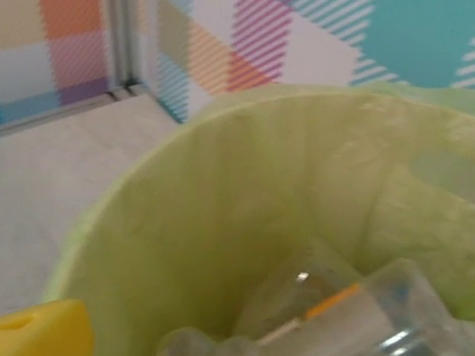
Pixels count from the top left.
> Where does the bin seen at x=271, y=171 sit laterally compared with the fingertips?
To line the gripper up with the bin, it needs to move 7 millimeters to the left.
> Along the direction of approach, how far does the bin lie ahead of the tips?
Ignoring sideways offset, the bin is ahead of the fingertips along the approach axis by 157 millimeters.
